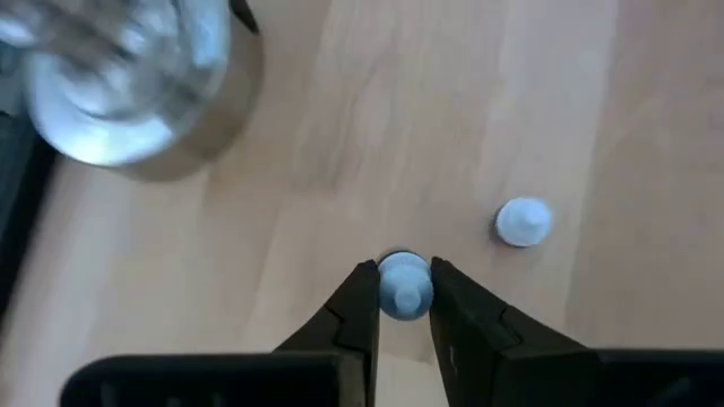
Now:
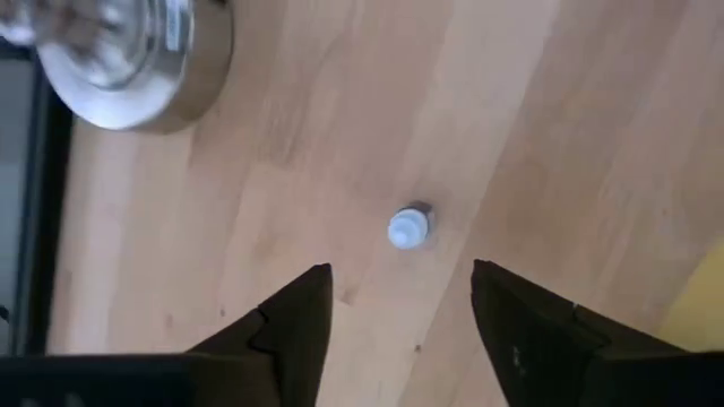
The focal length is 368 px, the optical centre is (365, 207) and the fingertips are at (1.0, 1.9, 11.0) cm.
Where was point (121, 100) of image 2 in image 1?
[120, 133]
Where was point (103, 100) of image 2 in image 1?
[96, 134]
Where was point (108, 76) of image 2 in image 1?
[108, 104]
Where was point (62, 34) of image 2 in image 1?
[70, 49]
